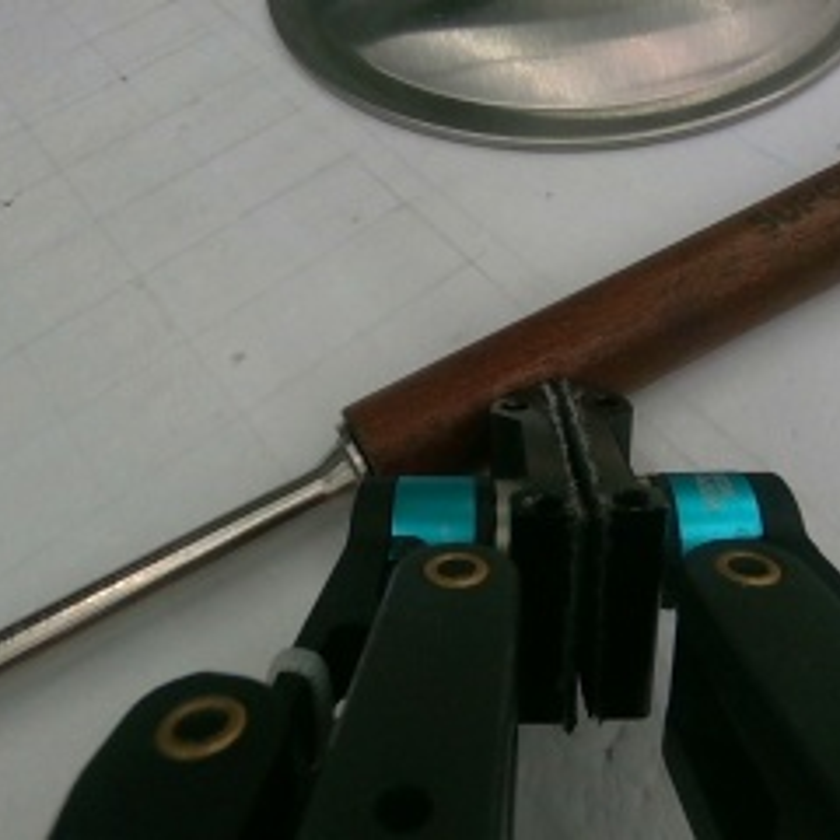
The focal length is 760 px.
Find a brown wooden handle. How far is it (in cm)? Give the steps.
Location: (673, 306)
Endpoints: (683, 243), (729, 338)
Span in pixels = sqrt((729 - 683)^2 + (338 - 243)^2) = 106 px
Real span ≈ 1.6 cm
Distance = focal length * real span / span in pixels = 760 * 1.6 / 106 = 11.5 cm
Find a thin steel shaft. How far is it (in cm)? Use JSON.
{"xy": [92, 603], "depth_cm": 10.9}
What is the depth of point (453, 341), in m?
0.13
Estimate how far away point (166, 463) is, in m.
0.12
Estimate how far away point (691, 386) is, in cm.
12.0
